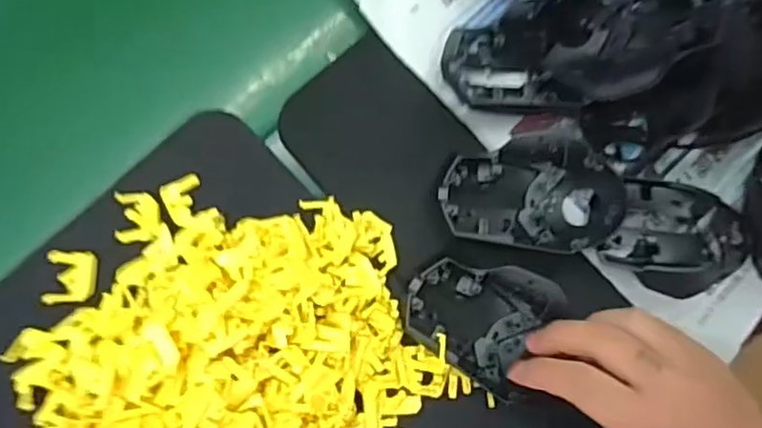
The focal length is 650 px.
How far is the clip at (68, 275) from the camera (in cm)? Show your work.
Edge pixels: (42, 294), (94, 294)
True span ≈ 3.1 cm
Apparent span = 94 - 42 = 52 px
Depth = focal length × true span / apparent span = 650 × 3.1 / 52 = 38.8 cm
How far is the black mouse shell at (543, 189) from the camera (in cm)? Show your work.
Edge pixels: (437, 191), (626, 199)
True span ≈ 12.2 cm
Apparent span = √((626 - 437)² + (199 - 191)²) = 189 px
Depth = focal length × true span / apparent span = 650 × 12.2 / 189 = 42.0 cm
